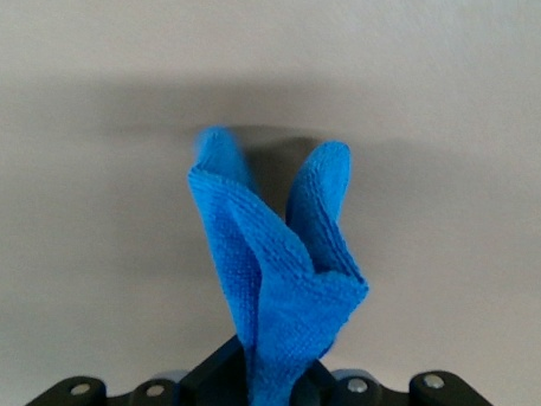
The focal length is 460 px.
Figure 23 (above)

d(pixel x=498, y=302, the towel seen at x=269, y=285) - 195 mm
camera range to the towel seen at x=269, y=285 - 140 mm
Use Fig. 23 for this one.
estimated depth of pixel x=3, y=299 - 314 mm
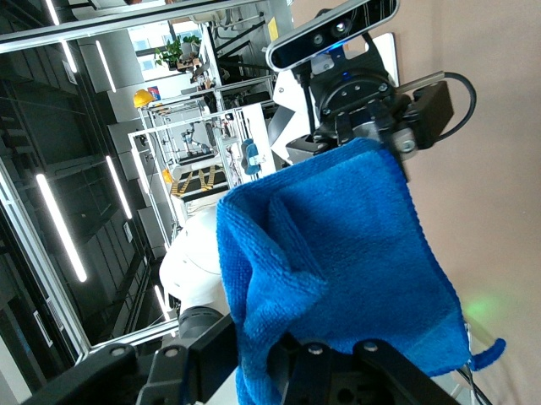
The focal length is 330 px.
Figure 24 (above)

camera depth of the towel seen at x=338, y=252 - 142 mm
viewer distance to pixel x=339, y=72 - 281 mm
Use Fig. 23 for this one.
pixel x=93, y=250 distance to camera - 292 mm
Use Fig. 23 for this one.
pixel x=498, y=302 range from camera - 272 mm
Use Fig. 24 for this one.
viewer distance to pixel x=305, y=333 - 140 mm
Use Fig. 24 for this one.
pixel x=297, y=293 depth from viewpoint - 115 mm
